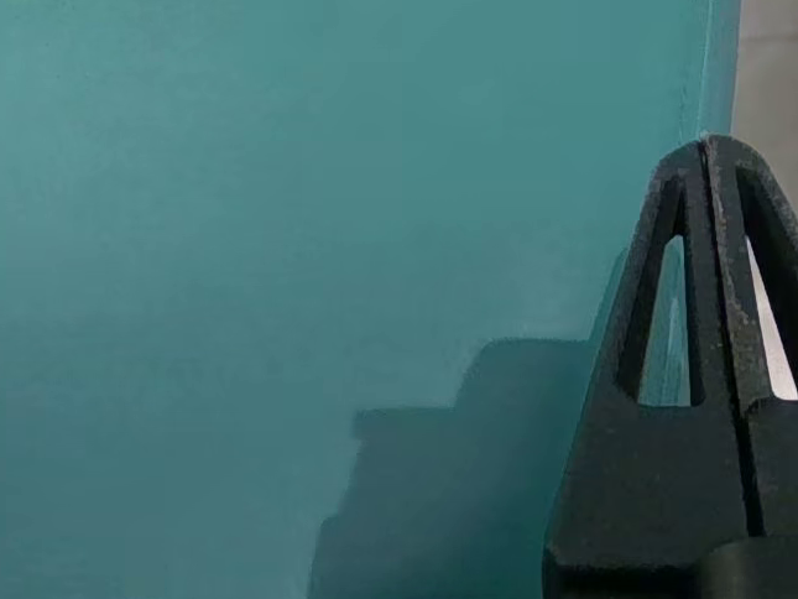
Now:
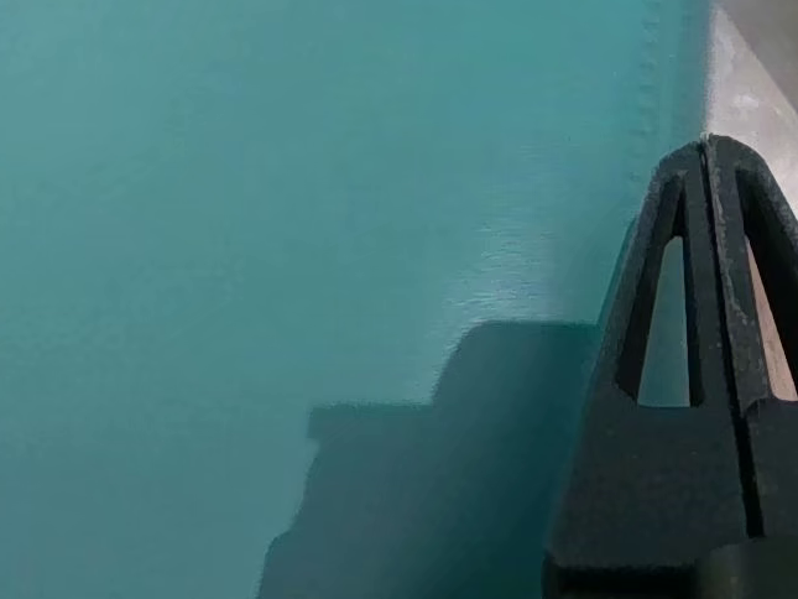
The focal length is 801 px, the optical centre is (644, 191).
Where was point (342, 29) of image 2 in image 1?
out of view
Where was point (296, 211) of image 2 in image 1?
out of view
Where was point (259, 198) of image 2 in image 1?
out of view
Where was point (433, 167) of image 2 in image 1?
out of view
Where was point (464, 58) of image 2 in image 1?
out of view
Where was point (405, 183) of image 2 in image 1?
out of view
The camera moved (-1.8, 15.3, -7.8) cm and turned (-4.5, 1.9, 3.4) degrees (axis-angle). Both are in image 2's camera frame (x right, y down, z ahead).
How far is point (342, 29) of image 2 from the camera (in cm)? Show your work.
Same point in image 1: out of view, so can't triangulate
Depth by eye ≈ 22.2 cm
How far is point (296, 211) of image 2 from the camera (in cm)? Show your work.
Same point in image 1: out of view, so can't triangulate
Depth by eye ≈ 20.0 cm
